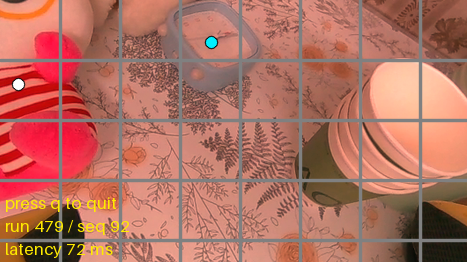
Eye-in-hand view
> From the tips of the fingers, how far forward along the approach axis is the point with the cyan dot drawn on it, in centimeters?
28.0 cm.
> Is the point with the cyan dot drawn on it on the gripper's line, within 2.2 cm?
Nope.
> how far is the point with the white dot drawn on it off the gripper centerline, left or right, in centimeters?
Left: 16.1 cm.
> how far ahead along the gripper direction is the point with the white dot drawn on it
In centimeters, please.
14.9 cm.
